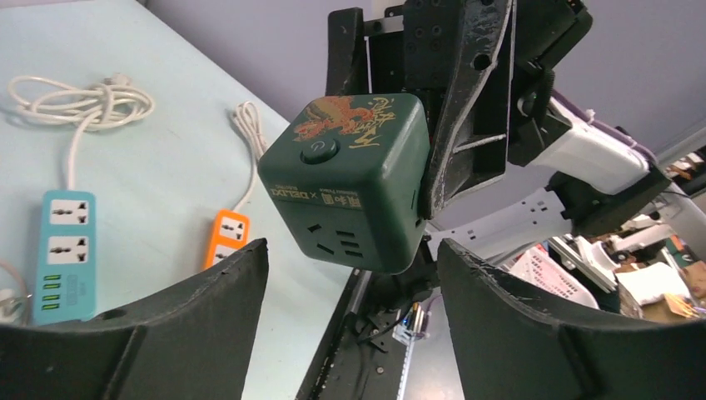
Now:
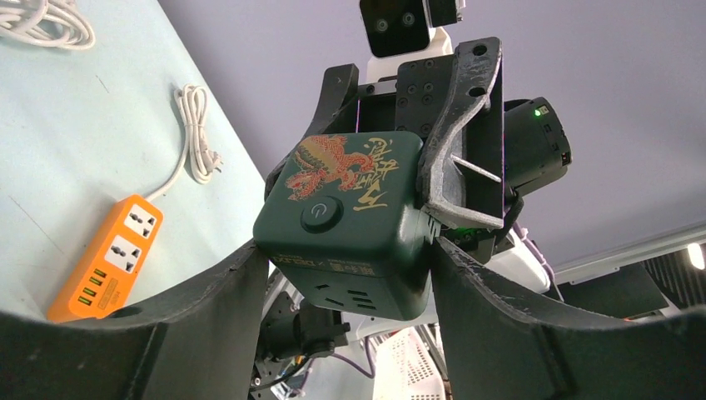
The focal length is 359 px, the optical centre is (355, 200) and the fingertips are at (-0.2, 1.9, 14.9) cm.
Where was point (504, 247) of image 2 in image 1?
[558, 130]
